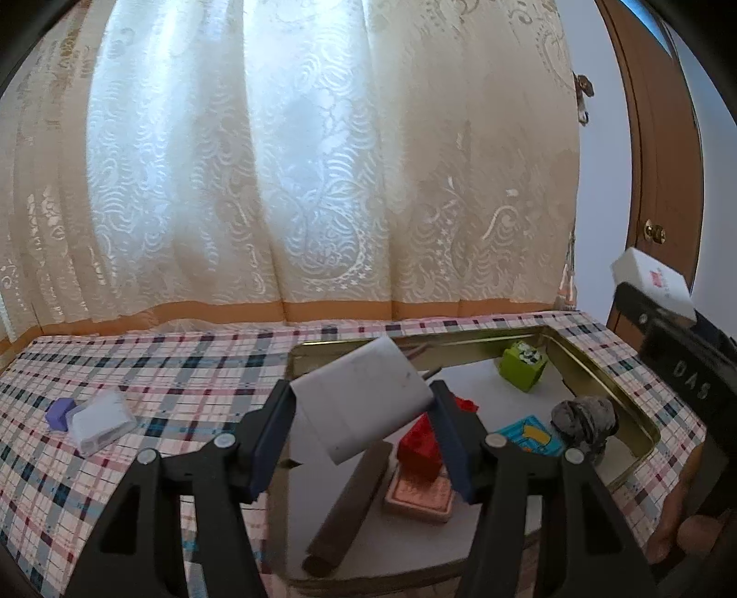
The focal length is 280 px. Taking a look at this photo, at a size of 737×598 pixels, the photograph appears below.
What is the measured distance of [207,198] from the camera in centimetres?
28.2

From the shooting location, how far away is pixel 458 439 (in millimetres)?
77

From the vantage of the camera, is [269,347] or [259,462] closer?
[259,462]

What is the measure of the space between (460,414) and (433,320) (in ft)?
1.033

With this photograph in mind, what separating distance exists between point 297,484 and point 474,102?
0.431 metres

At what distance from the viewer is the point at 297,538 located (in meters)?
0.128

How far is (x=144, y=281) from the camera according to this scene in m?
0.333

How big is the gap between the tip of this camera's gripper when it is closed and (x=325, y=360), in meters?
0.131

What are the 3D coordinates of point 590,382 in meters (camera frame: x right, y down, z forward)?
(0.232, 0.069, 0.208)

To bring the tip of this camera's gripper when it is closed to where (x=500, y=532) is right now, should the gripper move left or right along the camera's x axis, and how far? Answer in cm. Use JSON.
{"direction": "right", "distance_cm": 3.0}

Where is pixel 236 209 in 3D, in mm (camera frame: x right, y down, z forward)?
(-146, -124, 293)

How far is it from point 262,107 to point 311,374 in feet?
1.038

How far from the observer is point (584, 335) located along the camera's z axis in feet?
1.147

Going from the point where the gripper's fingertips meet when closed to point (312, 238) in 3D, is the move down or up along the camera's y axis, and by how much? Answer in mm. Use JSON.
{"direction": "up", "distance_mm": 128}

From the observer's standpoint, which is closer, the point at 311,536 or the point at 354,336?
the point at 311,536

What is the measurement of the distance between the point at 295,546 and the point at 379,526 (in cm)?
5.3

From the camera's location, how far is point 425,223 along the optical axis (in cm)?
34.0

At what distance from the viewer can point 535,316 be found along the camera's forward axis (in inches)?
15.87

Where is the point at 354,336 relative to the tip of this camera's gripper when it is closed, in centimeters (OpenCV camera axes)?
(-0.7, -0.7, 22.8)

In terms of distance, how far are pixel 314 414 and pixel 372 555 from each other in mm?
108

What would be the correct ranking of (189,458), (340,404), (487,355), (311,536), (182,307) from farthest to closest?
1. (182,307)
2. (487,355)
3. (311,536)
4. (340,404)
5. (189,458)

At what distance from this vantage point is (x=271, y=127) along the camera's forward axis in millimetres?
264

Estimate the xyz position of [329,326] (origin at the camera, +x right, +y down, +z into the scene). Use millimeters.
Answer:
(-41, 15, 376)

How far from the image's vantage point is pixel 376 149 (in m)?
0.280

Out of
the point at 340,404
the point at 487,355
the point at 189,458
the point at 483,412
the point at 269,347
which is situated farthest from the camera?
the point at 269,347

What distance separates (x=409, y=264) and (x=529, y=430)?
259 millimetres

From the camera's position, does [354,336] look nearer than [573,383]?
No
